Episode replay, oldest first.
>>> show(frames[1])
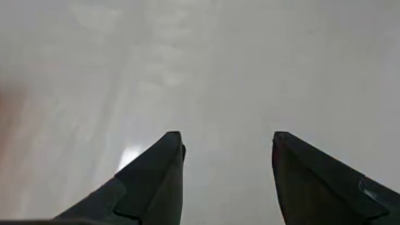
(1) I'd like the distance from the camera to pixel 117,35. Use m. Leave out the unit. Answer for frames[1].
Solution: 0.260
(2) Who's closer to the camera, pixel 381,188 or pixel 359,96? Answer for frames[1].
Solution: pixel 381,188
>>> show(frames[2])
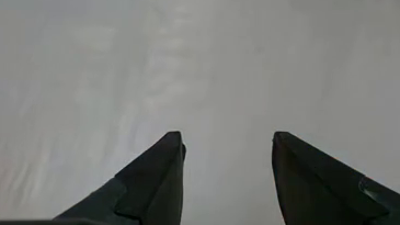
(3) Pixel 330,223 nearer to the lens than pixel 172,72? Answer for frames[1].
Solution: Yes.
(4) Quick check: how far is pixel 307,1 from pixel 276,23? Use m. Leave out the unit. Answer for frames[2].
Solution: 0.033
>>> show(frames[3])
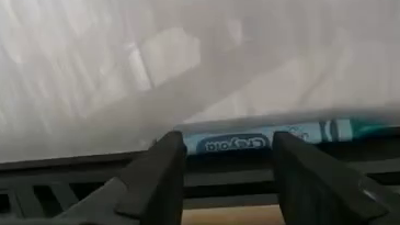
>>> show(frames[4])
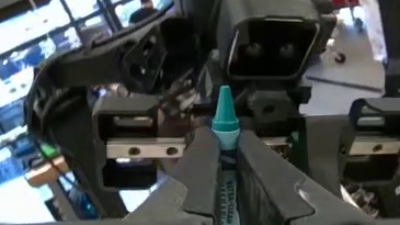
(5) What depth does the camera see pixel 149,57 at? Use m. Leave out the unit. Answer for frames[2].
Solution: 0.253
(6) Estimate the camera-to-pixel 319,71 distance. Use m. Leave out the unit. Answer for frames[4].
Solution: 3.712
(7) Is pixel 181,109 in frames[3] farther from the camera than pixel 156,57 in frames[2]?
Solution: No.
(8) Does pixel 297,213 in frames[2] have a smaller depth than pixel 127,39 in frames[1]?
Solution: Yes.
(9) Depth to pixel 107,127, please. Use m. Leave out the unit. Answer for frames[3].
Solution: 0.120
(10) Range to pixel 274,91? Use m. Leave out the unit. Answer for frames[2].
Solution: 0.244
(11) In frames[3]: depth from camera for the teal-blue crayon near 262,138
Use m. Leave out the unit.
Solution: 0.110
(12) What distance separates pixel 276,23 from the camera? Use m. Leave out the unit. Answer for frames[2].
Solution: 0.264
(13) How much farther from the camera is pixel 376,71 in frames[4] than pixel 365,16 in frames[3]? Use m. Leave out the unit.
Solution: 3.019
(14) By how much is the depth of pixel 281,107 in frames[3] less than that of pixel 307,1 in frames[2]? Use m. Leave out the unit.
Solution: 0.165
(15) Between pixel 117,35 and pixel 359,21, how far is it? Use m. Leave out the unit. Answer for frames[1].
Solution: 0.191
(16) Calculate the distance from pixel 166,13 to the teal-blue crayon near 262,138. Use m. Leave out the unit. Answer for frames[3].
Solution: 0.047
